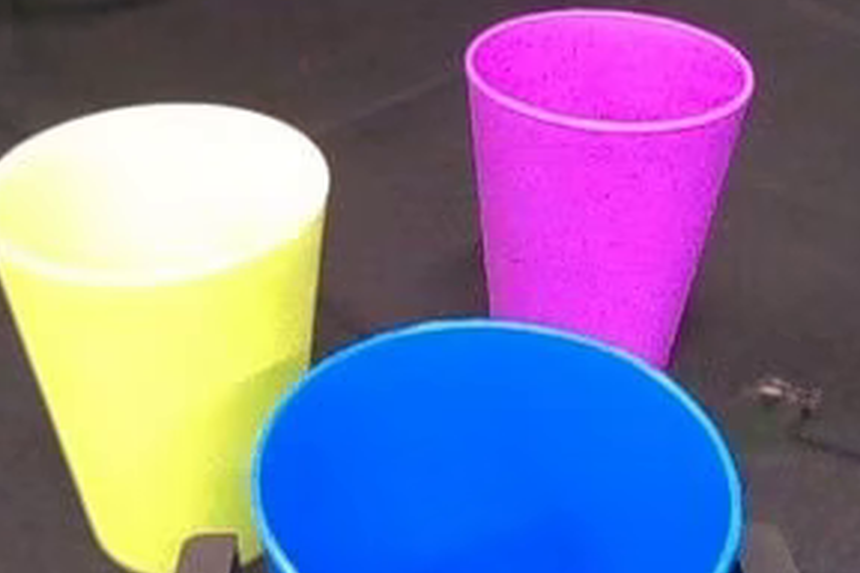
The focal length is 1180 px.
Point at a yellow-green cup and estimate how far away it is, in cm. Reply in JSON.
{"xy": [150, 234], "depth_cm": 24.6}
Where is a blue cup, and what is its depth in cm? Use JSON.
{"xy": [497, 505], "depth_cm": 19.5}
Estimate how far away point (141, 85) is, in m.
0.437
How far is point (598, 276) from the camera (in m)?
0.260
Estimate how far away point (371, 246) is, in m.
0.348
